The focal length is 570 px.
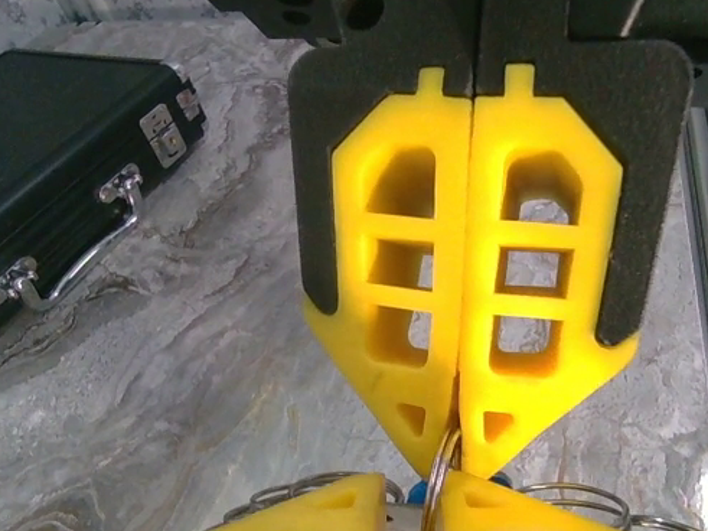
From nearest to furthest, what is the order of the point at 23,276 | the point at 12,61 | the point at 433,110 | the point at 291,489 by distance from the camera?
the point at 433,110, the point at 291,489, the point at 23,276, the point at 12,61

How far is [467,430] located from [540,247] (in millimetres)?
32

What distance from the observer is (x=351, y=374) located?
92 millimetres

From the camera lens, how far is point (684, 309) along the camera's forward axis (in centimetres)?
28.5

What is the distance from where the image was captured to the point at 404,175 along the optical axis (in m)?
0.09

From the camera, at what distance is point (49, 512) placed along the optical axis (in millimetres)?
275

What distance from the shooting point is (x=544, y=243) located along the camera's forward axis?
0.253 feet

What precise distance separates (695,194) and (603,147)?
0.33 metres

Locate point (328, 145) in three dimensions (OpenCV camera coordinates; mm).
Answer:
(-4, -17, 83)

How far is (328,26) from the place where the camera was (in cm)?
10.5

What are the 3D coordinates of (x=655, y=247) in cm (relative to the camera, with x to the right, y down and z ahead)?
(4.0, -0.2, 7.3)

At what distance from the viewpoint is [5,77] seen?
0.48 metres

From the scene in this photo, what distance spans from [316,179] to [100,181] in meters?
0.35

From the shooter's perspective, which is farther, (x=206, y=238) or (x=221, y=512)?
(x=206, y=238)

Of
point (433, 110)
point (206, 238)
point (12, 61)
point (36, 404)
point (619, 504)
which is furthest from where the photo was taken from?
point (12, 61)

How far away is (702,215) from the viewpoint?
0.33 metres

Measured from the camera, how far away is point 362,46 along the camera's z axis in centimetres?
7.9

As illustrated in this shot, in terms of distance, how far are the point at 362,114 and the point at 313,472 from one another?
21.9cm

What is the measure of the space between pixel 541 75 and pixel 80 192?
0.37m

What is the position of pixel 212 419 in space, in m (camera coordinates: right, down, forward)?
(-0.072, 0.079, 0.295)

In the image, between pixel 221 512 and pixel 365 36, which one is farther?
pixel 221 512

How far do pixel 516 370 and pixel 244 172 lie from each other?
0.38 m

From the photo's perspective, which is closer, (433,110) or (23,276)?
(433,110)
